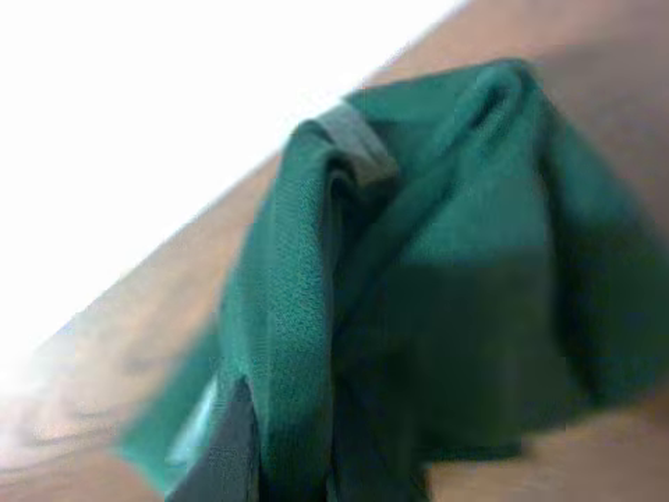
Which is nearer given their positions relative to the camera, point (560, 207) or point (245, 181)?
point (560, 207)

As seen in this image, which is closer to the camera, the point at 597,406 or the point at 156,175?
the point at 597,406

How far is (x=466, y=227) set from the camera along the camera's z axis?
171 millimetres

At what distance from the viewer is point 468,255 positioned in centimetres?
16.9

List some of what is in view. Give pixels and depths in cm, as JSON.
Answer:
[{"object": "green garment", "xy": [452, 265], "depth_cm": 16.8}]

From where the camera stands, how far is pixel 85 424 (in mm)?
369

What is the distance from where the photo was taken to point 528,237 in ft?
0.560

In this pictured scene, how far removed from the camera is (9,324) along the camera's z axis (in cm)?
45.6

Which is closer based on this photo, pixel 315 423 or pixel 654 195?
pixel 315 423

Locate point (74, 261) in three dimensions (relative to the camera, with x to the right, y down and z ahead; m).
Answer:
(-0.239, 0.010, 0.395)

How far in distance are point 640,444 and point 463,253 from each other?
8.0 cm

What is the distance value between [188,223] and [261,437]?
1.070ft

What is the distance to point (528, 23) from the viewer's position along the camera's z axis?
23.2cm

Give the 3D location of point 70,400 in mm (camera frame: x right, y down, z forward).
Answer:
(-248, 141, 403)

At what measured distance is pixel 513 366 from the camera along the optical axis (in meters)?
0.168

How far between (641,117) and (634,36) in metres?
0.040

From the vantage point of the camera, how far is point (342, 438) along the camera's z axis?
0.226 feet

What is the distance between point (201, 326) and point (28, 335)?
0.999 ft
